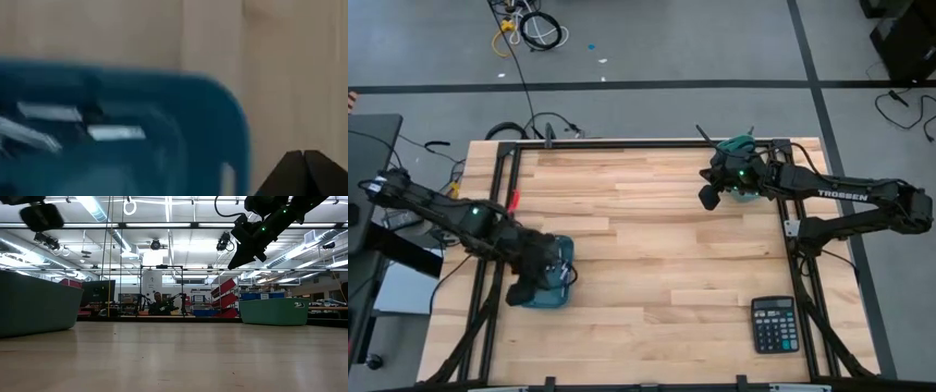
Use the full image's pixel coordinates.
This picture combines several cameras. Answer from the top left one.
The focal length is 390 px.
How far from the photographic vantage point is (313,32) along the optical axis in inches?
12.29

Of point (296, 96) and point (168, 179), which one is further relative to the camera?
point (296, 96)

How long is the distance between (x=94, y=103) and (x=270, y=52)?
0.447 ft

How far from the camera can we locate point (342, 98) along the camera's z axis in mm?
318

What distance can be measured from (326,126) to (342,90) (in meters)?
0.036

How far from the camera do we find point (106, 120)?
26.7 cm

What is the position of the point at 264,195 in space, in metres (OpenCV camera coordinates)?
(0.018, 0.019, 0.076)

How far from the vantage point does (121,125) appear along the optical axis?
270 millimetres

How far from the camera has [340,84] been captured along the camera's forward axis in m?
0.318

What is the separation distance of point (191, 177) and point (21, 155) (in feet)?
0.348

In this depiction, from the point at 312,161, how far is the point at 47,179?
202 mm

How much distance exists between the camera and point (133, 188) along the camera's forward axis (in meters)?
0.272

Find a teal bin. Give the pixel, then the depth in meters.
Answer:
(197, 124), 0.262 meters

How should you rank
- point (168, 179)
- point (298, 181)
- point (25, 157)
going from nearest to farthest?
point (298, 181), point (25, 157), point (168, 179)

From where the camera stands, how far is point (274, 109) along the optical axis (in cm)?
30.1

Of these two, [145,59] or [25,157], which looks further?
[145,59]

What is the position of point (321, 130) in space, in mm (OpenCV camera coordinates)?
(122, 28, 311)

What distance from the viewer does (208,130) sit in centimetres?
26.0
